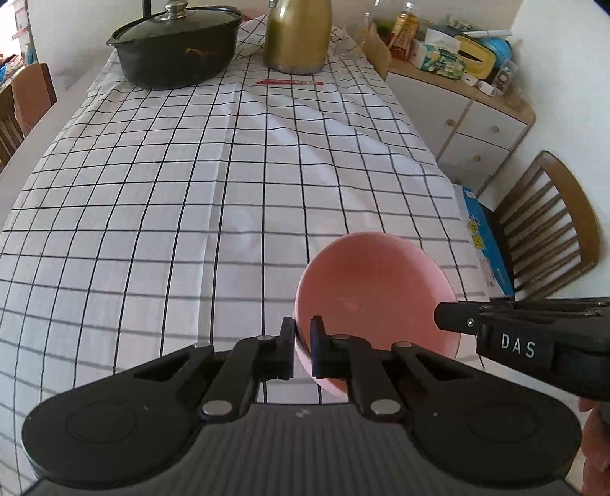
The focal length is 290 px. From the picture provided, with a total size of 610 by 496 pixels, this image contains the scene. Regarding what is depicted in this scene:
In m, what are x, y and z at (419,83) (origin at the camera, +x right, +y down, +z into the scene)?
(0.308, -0.442, 0.632)

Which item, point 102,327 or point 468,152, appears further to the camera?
point 468,152

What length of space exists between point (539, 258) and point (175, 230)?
0.963 metres

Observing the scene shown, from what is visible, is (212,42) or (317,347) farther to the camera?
(212,42)

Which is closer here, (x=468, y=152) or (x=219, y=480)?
(x=219, y=480)

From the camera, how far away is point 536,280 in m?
0.667

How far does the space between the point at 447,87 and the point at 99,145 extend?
32.91 inches

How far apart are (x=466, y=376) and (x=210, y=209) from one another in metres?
0.305

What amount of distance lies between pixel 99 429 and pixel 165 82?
1.854 ft

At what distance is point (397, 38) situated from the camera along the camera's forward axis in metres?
0.610

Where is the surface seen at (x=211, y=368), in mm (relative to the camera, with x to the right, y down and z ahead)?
(-31, 39, 85)

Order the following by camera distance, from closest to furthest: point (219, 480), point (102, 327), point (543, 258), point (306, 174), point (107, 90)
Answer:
1. point (219, 480)
2. point (102, 327)
3. point (306, 174)
4. point (107, 90)
5. point (543, 258)

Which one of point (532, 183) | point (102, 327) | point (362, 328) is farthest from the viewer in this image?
point (532, 183)

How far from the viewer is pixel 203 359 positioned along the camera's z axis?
8.3 centimetres

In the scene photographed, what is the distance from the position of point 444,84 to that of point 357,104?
15.34 inches

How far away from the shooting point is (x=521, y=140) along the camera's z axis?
77.3cm

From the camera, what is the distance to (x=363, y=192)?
0.368 metres

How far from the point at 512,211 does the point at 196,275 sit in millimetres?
1040

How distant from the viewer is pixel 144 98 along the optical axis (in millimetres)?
428

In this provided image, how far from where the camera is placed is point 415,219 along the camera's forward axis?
359 millimetres

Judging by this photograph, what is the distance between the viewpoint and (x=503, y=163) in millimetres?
878

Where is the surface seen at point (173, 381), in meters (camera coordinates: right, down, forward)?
(-0.036, 0.036, 0.066)

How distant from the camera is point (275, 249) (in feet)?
0.989
